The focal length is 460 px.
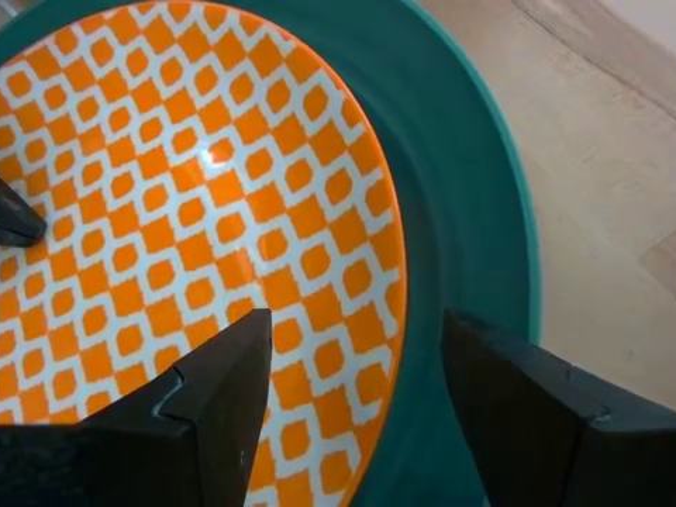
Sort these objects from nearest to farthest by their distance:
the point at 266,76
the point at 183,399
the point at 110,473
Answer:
the point at 110,473 < the point at 183,399 < the point at 266,76

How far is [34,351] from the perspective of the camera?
0.17 m

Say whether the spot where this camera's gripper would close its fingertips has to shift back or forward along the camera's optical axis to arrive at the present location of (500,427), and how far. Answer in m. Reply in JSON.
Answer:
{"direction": "back", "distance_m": 0.030}

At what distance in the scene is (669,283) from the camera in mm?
135

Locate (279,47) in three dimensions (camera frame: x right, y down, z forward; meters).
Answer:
(-0.019, -0.068, 0.150)

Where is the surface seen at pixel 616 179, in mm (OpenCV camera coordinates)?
(88, -23, 145)

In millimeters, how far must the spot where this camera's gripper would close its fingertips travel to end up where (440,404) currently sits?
40

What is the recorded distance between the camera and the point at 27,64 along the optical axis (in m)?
0.17

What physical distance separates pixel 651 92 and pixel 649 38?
0.02m

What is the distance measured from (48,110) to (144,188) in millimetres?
50

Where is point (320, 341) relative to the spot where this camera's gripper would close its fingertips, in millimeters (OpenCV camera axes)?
(-14, 9, 29)

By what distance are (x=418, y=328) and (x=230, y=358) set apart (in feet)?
0.25

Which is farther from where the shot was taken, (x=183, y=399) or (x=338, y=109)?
(x=338, y=109)

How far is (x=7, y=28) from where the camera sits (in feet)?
0.58

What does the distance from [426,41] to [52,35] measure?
5.54 inches

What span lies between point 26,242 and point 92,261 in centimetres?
2.7

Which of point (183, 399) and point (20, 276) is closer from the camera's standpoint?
point (183, 399)

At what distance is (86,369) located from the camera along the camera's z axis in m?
0.16

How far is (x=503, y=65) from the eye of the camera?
0.17 m

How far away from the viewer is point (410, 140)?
150mm

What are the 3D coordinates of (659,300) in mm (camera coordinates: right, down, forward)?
(94, 14, 134)

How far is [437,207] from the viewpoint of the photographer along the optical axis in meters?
0.14

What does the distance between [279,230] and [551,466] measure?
112 mm

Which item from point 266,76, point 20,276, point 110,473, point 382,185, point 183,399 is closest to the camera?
point 110,473

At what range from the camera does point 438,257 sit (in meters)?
0.14

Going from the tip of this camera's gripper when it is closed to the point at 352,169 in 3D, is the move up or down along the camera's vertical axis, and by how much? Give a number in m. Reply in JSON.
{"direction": "up", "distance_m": 0.043}

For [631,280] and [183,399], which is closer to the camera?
[183,399]
